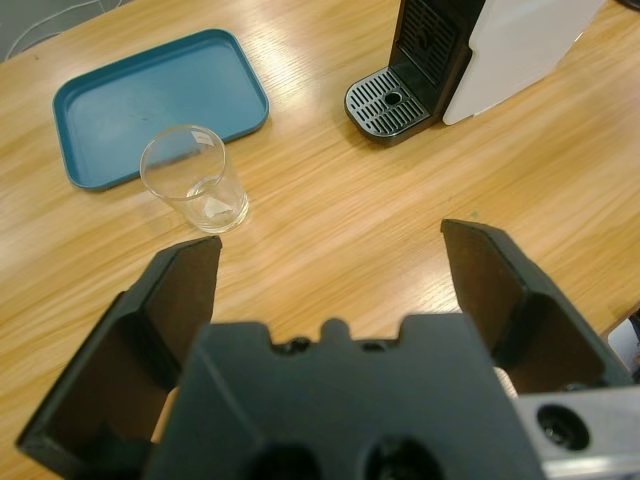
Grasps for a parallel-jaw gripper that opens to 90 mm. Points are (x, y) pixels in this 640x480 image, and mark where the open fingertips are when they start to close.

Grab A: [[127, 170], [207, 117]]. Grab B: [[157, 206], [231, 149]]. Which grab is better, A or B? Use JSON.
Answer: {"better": "B", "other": "slips"}

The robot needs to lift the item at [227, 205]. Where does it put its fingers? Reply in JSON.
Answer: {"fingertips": [[147, 199], [230, 144]]}

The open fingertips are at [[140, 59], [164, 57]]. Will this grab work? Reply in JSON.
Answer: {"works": false, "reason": "too_narrow"}

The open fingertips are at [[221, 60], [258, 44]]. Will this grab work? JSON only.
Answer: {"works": true}

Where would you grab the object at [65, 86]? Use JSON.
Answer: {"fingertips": [[115, 57], [126, 82]]}

